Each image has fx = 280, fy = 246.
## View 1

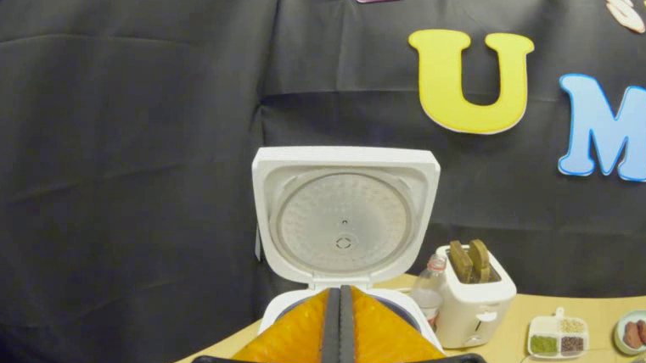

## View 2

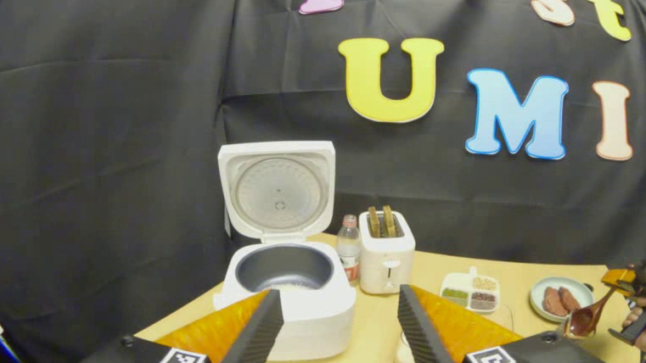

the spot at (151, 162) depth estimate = 83.9 centimetres
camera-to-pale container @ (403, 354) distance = 41.3 centimetres
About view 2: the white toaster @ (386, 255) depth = 63.0 centimetres
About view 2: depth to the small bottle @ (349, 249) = 68.5 centimetres
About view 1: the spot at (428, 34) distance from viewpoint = 63.5 centimetres
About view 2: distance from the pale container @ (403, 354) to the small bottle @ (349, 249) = 33.9 centimetres
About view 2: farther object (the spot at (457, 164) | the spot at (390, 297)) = the spot at (457, 164)
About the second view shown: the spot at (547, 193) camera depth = 70.8 centimetres
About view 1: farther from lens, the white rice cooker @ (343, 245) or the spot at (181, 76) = the spot at (181, 76)
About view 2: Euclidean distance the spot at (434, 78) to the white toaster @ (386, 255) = 65.2 centimetres
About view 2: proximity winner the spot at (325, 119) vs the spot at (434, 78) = the spot at (434, 78)
